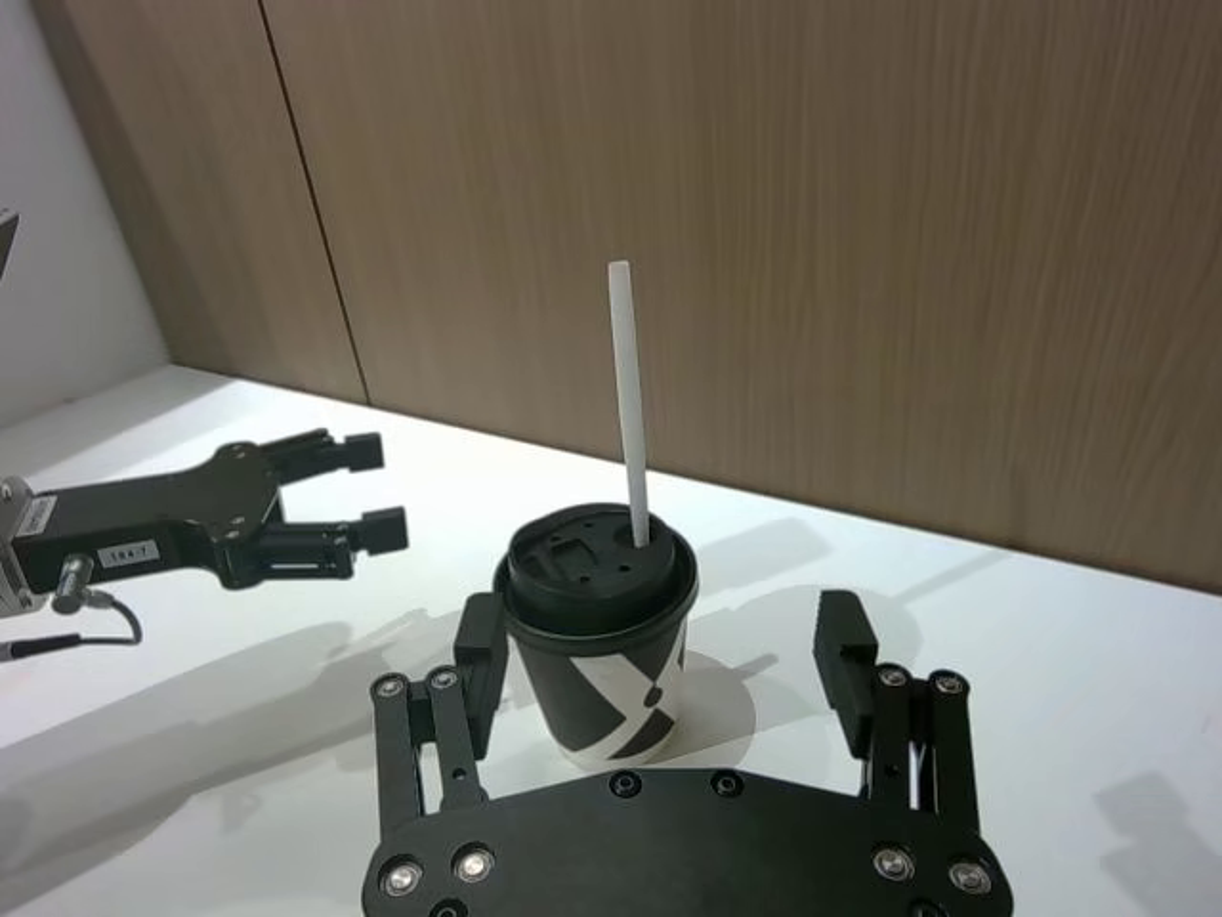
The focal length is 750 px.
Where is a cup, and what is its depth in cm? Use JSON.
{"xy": [596, 606], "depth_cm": 29.7}
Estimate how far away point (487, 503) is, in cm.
56.9
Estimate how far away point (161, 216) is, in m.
0.784
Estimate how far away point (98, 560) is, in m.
0.306
